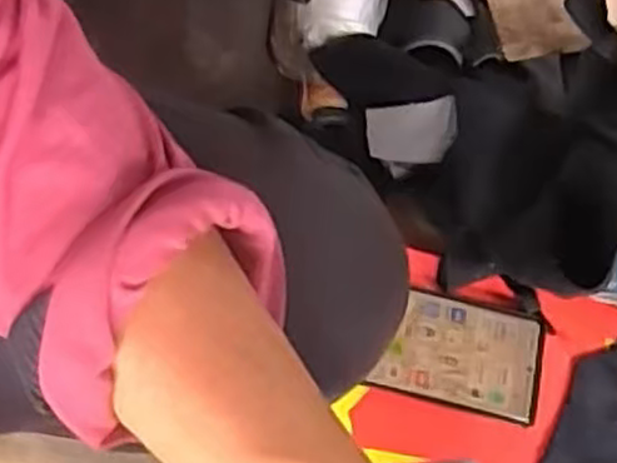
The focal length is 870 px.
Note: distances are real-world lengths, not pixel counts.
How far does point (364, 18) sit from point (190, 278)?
42.8 cm

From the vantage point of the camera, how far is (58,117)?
0.282 metres

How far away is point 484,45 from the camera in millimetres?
663

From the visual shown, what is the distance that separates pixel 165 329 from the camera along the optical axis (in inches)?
10.97

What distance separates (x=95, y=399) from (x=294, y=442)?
6.6 cm

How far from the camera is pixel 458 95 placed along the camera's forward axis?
2.198 feet

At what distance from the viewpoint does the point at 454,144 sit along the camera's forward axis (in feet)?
2.260

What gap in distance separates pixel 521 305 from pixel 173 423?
40.9 cm

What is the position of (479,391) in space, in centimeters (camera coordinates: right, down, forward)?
(11.4, 10.6, 61.4)

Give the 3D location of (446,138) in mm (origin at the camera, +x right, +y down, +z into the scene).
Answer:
(107, -74, 688)

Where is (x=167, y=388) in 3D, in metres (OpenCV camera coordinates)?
(-0.044, 0.048, 0.275)

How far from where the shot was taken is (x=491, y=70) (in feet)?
2.163

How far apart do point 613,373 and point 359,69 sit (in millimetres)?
279

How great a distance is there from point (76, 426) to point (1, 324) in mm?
49

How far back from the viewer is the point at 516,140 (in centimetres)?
66.7

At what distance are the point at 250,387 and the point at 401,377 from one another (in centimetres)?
35.0

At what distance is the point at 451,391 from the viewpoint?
61.4 centimetres

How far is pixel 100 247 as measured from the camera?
271 millimetres
